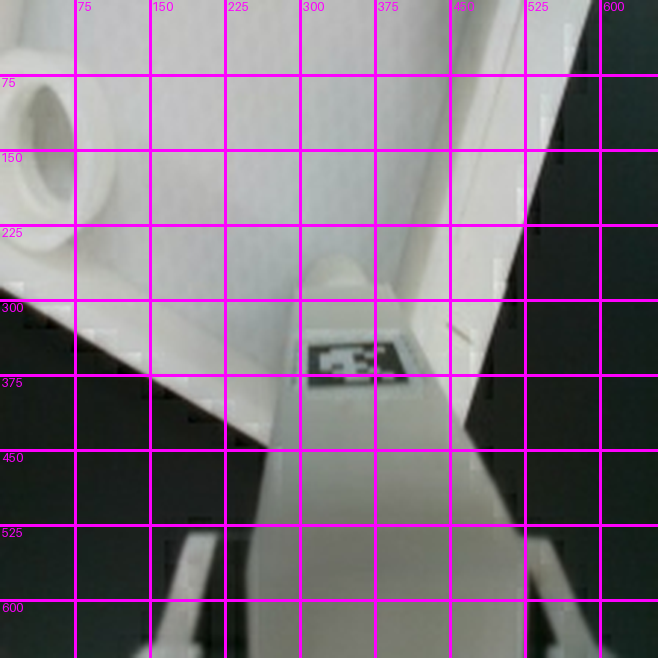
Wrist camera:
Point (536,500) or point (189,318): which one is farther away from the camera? point (536,500)
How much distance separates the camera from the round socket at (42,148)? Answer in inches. 6.3
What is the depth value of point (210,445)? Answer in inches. 7.3
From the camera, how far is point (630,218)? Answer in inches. 7.6
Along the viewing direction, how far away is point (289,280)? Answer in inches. 7.0
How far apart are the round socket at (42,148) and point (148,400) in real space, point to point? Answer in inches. 2.4
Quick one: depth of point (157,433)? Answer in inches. 7.2
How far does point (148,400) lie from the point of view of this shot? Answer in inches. 7.1
